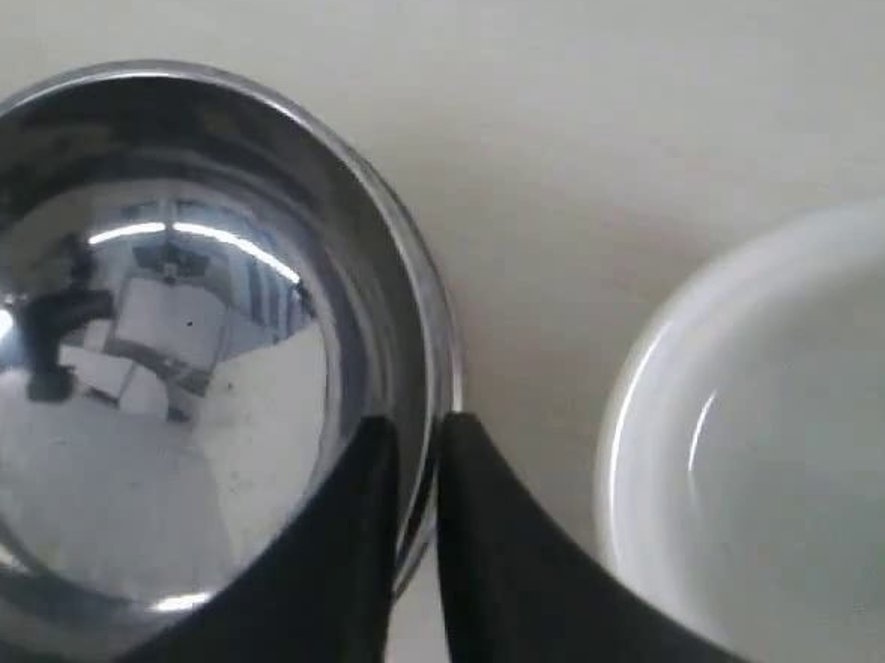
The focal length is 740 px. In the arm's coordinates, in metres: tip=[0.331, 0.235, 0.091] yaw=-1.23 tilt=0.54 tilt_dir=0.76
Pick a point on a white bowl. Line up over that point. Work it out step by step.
White bowl: pixel (767, 436)
Spot straight below the gripper: (487, 429)
Gap right in the picture ≈ 0.074 m
Gap up in the picture ≈ 0.001 m
Picture right, in the arm's axes = (cos(yaw), sin(yaw)) = (cos(-1.23), sin(-1.23)) = (0.334, -0.942)
Picture up, in the arm's axes = (-sin(yaw), cos(yaw)) = (0.942, 0.334)
Move = gap right × picture right + gap up × picture up = 0.074 × (0.334, -0.942) + 0.001 × (0.942, 0.334) = (0.026, -0.069) m
New position = tip + move = (0.331, 0.235) + (0.026, -0.069) = (0.357, 0.166) m
Length of the move = √(0.026² + (-0.069)²) = 0.074 m
Already lined up (within 0.02 m)? 0.074 ≥ 0.02, so no
